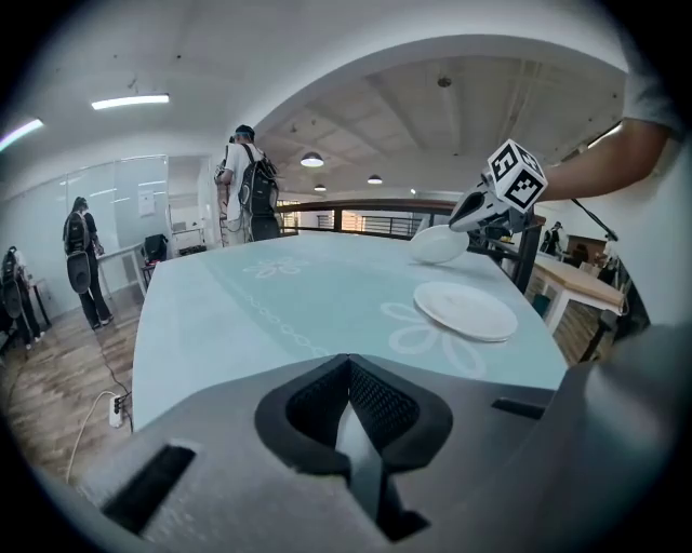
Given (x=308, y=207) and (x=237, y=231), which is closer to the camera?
(x=237, y=231)

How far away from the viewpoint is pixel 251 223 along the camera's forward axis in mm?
1184

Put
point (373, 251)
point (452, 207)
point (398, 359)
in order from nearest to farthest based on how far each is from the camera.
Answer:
point (398, 359), point (373, 251), point (452, 207)

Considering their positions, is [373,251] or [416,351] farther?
[373,251]

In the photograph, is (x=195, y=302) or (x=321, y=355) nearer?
(x=321, y=355)

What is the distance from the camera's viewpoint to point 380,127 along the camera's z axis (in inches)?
144.74

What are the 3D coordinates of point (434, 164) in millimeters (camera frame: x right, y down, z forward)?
(3123, -3878, 4656)

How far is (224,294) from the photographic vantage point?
23.8 centimetres

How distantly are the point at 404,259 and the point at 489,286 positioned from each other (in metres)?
0.239

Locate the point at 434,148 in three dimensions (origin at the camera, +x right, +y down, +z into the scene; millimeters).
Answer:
(2993, -4261, 4255)

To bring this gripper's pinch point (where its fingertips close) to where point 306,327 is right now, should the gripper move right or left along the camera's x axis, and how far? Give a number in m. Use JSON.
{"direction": "left", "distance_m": 0.051}

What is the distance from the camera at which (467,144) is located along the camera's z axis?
3.448 metres

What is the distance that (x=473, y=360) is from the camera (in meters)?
0.124

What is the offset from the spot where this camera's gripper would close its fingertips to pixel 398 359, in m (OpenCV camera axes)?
(0.041, 0.024, 0.026)

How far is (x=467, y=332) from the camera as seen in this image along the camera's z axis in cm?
15.0

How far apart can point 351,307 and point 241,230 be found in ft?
4.570

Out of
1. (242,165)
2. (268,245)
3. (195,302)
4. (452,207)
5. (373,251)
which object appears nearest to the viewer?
(195,302)

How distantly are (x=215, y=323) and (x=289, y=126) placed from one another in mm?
5284

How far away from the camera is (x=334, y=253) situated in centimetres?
52.6

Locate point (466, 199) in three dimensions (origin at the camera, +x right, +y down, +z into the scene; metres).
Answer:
(0.249, -0.155, 0.271)

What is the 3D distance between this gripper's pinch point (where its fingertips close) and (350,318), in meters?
0.088

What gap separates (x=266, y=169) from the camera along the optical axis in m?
1.167

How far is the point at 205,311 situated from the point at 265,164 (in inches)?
57.45

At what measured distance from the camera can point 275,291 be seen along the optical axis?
0.851ft

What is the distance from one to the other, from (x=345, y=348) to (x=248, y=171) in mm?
1496

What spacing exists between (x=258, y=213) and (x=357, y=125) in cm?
453.1

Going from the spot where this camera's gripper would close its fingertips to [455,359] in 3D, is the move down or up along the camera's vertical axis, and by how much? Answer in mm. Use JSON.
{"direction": "down", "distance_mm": 28}
